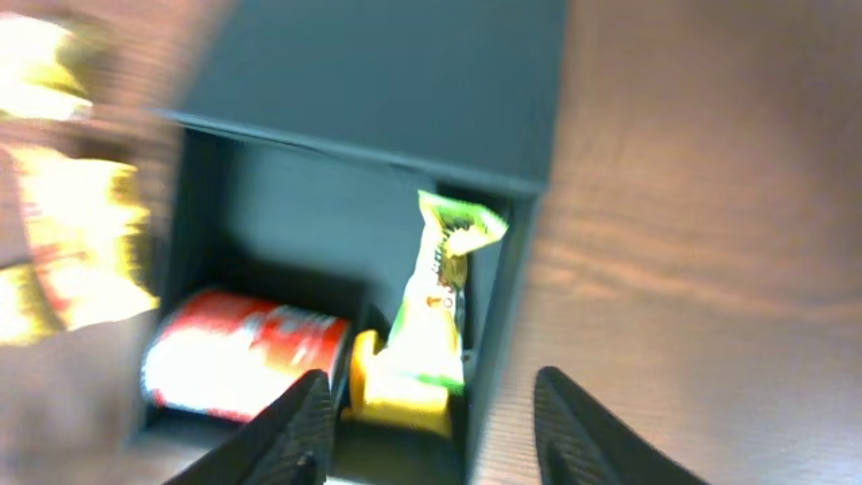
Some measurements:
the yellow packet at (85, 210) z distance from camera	10.9 inches.
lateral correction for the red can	Left.
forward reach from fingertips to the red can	5.2 inches.
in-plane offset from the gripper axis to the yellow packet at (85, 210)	Left 8.7 inches, down 1.1 inches.
